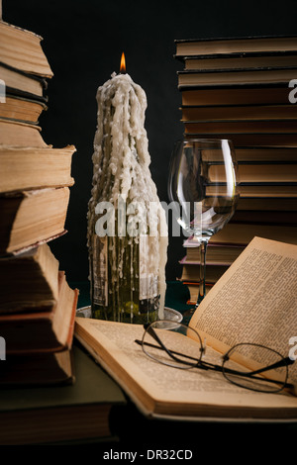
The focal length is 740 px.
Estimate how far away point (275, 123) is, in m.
0.968
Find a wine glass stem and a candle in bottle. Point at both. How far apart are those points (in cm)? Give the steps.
Wine glass stem: at (202, 270), depth ≈ 94.1 cm
Candle in bottle: at (130, 210), depth ≈ 89.3 cm
Gap in the image plane ≈ 11.8 cm
Depth gap = 94.1 − 89.3 = 4.8 cm
Total distance = √(gap in the image plane² + depth gap²) = √(11.8² + 4.8²) = 12.7 cm
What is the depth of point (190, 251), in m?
0.997
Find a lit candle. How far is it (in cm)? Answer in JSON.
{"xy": [128, 166], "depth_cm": 89.0}
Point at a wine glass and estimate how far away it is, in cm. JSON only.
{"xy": [202, 192], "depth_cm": 88.1}
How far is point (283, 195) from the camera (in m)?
0.970
